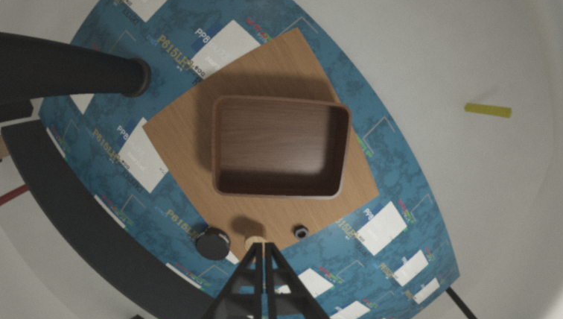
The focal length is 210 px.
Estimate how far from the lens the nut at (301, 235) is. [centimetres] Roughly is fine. 49 centimetres, roughly.
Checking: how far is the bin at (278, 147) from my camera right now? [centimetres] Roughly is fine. I'd say 44 centimetres.
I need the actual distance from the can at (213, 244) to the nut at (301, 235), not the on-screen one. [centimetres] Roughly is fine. About 21 centimetres, straight-line.
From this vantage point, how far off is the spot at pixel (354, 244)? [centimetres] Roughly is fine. Close to 53 centimetres.
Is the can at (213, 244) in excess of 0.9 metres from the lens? Nope
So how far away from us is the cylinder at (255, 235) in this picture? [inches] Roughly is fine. That's 17 inches.
